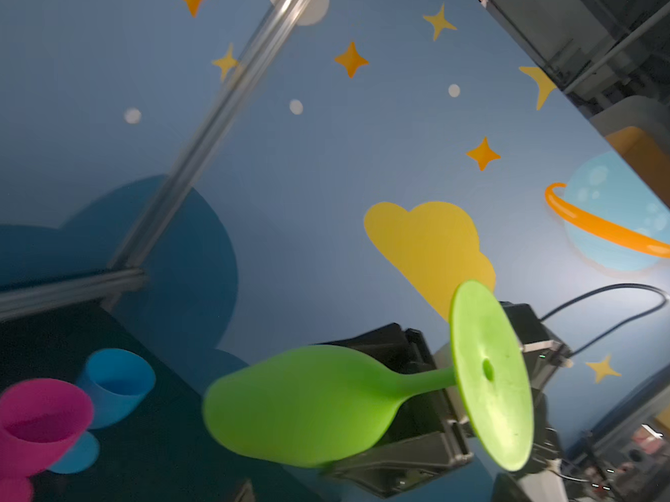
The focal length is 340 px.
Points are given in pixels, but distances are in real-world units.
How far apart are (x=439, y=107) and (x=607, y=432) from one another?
726mm

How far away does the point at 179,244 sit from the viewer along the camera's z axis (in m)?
0.802

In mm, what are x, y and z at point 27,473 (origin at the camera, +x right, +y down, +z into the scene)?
(-341, 233, 392)

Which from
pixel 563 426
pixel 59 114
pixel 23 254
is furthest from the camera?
pixel 563 426

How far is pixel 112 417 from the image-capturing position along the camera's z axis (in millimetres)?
487

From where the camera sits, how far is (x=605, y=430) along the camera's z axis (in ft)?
2.086

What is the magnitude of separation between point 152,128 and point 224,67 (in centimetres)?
16.2

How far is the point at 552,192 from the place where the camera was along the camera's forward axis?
0.638 m

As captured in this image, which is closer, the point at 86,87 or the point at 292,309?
the point at 86,87

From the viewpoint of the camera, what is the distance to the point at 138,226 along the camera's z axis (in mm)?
786

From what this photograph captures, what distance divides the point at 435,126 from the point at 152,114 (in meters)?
0.491

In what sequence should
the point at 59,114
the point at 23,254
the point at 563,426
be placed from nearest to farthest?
the point at 59,114
the point at 23,254
the point at 563,426

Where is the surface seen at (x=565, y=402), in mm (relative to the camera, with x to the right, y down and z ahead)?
(515, 315, 669)

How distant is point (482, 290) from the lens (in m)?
0.157

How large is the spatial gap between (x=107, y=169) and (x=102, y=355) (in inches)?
11.27

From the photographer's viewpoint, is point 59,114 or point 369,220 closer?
point 59,114

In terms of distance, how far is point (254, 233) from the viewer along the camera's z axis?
2.509 feet

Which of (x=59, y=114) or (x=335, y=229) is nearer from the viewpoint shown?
(x=59, y=114)

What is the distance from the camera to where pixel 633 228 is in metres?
0.615

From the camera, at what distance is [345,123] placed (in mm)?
702

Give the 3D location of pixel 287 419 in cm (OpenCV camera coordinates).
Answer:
(-2.4, 8.1, 16.8)

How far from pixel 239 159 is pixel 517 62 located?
560mm

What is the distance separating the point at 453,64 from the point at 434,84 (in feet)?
0.150
